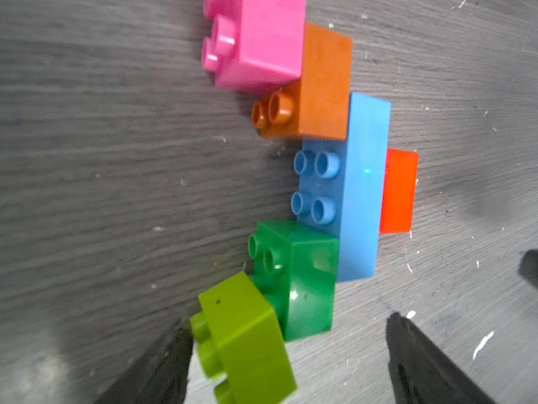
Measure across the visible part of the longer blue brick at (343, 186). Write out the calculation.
Real span ≈ 3.2 cm
Edges: (299, 183), (382, 190)
Span in the image = √((382 - 299)² + (190 - 183)²) = 83 px
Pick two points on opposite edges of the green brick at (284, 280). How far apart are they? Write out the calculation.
Real span ≈ 3.2 cm
Edges: (252, 280), (336, 280)
Span in the image = 336 - 252 = 84 px
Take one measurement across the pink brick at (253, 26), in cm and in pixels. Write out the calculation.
Real span ≈ 2.5 cm
Edges: (212, 25), (303, 29)
Span in the image = √((303 - 212)² + (29 - 25)²) = 91 px
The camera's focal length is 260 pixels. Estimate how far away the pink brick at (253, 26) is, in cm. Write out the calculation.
Depth = focal length · real span / span in the image = 260 · 2.5 / 91 = 7.1 cm
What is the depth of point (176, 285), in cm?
9.5
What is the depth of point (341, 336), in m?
0.138
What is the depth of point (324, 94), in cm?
8.1
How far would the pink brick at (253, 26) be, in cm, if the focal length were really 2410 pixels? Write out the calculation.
Depth = focal length · real span / span in the image = 2410 · 2.5 / 91 = 66.2 cm
